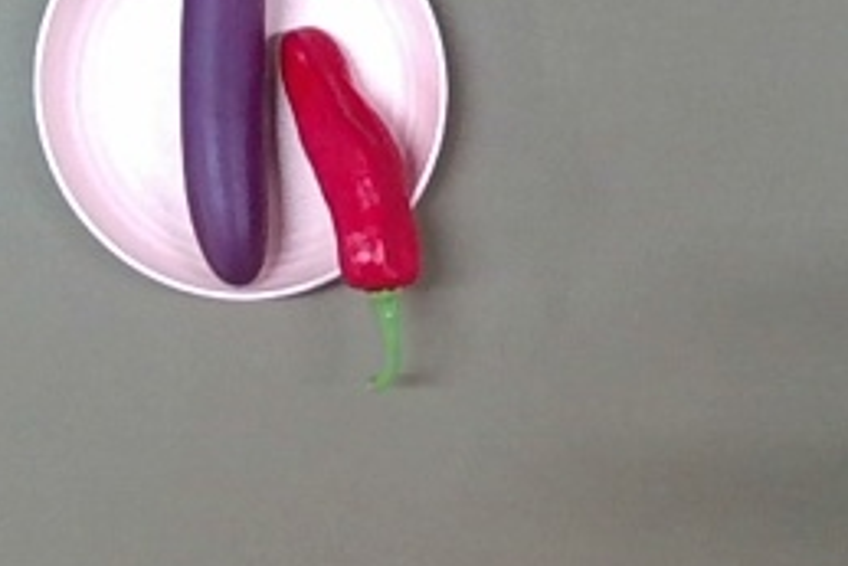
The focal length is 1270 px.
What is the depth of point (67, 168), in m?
0.626
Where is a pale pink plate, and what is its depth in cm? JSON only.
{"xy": [112, 99], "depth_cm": 62.8}
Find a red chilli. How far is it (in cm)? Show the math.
Pixel: (351, 161)
Opposite edges: (315, 30), (402, 321)
Size in the image = sqrt((402 - 315)**2 + (321 - 30)**2) = 304 px
Actual size ~ 14.8 cm
Distance from the camera = focal length * actual size / size in the image = 1270 * 14.8 / 304 = 61.8 cm
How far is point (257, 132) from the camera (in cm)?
59.2
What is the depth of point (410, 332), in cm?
64.6
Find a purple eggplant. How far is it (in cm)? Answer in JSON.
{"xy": [221, 50], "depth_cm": 57.3}
